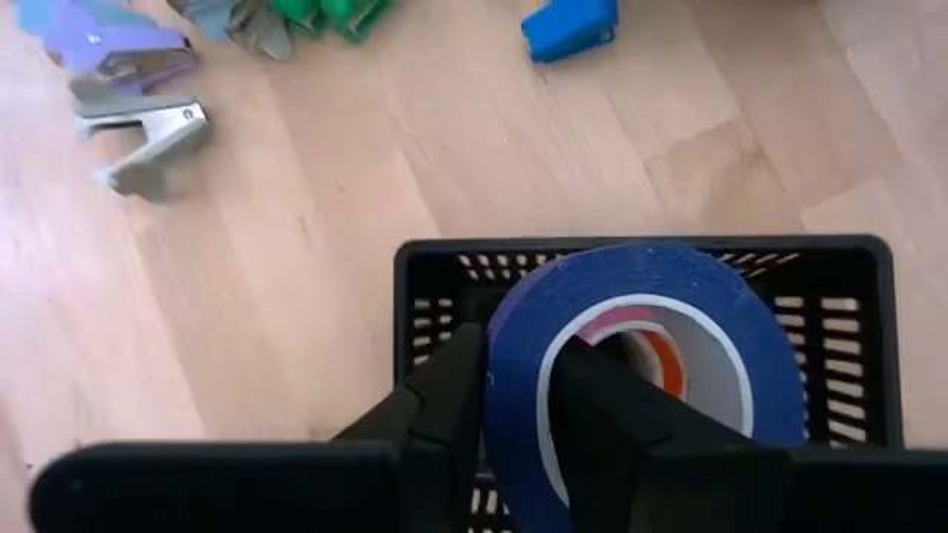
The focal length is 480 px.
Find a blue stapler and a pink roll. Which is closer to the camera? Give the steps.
Blue stapler: at (571, 30), depth: about 19.6 cm
Pink roll: at (608, 329), depth: about 9.4 cm
Depths: 9.4 < 19.6
Closer: pink roll
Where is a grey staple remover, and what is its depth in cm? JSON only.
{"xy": [148, 148], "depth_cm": 21.4}
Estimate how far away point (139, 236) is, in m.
0.233
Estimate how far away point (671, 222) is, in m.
0.204
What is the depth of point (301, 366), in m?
0.219
